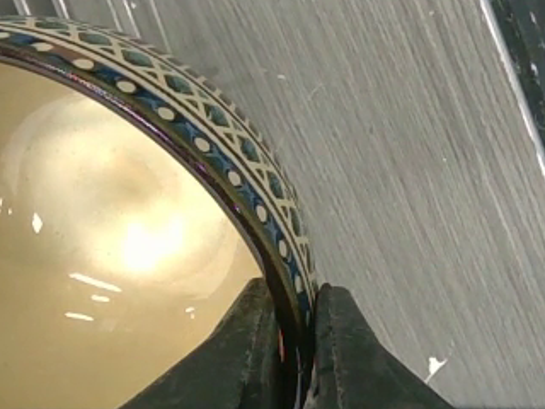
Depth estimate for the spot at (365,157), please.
Around 40.6 cm
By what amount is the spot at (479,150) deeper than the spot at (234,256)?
Around 20.0 cm
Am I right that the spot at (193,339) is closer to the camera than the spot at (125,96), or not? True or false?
False
